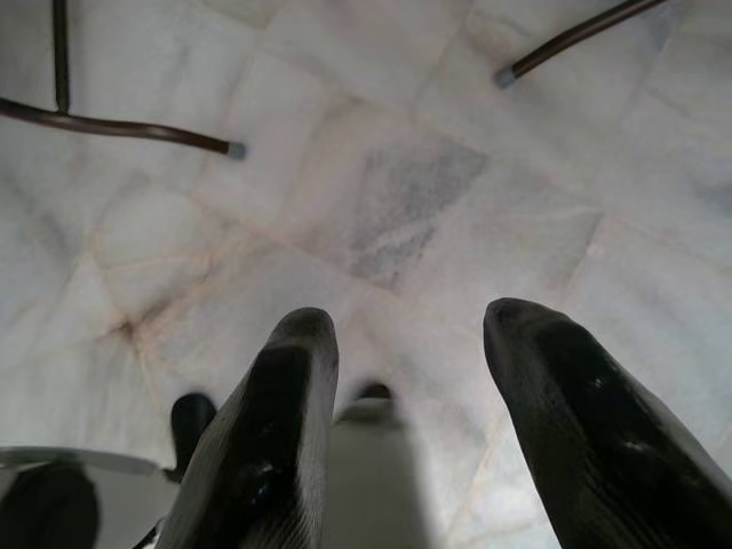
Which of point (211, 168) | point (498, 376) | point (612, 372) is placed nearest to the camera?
point (612, 372)

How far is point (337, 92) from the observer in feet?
2.376

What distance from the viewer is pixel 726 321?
637 millimetres

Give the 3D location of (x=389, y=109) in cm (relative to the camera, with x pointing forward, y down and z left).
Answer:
(71.5, -25.5, -3.8)

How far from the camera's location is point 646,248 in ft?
2.149

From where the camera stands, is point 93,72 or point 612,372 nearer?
point 612,372

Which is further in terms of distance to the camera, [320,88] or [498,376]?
[320,88]

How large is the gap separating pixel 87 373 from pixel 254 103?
0.485 metres

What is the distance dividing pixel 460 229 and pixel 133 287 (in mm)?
502

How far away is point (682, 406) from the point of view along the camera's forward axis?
24.78 inches

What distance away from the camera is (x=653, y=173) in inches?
26.33

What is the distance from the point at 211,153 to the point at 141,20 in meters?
0.302

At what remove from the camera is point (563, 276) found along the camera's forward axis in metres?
0.660

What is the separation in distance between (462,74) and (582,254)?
1.077 ft

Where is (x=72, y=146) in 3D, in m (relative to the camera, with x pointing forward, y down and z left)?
(0.755, -0.208, 0.481)

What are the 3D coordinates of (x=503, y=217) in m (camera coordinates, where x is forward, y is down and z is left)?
(0.679, -0.081, -0.204)

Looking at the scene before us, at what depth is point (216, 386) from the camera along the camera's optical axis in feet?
2.210

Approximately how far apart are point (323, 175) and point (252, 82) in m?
0.197

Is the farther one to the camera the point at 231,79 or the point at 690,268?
the point at 231,79

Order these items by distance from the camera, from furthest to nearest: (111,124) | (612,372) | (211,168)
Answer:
(211,168) > (111,124) > (612,372)

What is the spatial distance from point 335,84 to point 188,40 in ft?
0.885

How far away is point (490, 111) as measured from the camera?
702mm

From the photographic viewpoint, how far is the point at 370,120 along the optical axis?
0.715 metres
